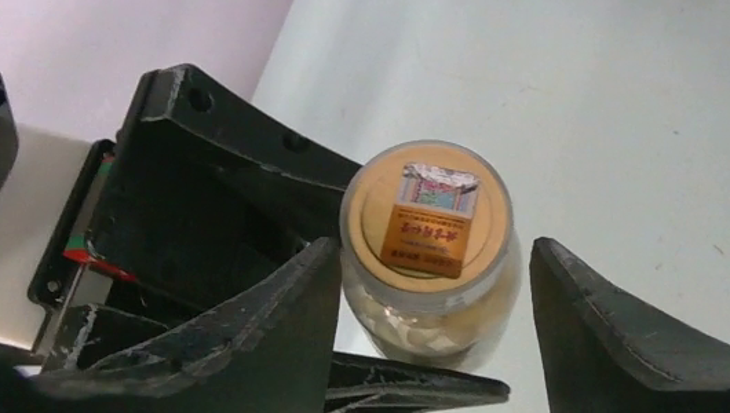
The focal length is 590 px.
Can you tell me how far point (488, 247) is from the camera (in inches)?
5.02

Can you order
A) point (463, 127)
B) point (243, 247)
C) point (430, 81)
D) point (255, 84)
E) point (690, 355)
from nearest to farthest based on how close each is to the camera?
point (690, 355), point (243, 247), point (463, 127), point (430, 81), point (255, 84)

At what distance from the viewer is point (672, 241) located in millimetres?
353

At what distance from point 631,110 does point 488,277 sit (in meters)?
0.318

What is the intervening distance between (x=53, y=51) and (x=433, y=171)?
61.3 centimetres

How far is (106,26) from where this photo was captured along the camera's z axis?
65.1 cm

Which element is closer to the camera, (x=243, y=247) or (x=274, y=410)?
(x=274, y=410)

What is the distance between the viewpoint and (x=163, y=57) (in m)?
0.697

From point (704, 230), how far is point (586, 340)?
30.1 cm

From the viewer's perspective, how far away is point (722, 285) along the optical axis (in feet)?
1.074

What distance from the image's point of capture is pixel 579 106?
42.0 cm

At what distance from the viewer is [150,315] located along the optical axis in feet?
0.587

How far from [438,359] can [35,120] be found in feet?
2.007

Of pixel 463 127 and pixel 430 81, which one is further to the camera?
pixel 430 81

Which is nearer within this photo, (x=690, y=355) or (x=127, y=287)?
(x=690, y=355)

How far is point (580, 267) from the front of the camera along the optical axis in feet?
0.376

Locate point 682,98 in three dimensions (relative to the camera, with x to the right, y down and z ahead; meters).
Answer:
(0.210, -0.071, 0.366)

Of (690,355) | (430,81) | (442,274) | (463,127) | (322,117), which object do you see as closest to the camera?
(690,355)

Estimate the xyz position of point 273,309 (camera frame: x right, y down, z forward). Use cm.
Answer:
(-1.5, 1.7, 10.0)

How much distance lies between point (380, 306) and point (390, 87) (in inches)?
17.65

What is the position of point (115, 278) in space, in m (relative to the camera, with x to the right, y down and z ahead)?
(-0.068, 0.020, 0.172)

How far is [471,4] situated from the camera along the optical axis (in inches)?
20.32

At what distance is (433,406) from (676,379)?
13.5 cm
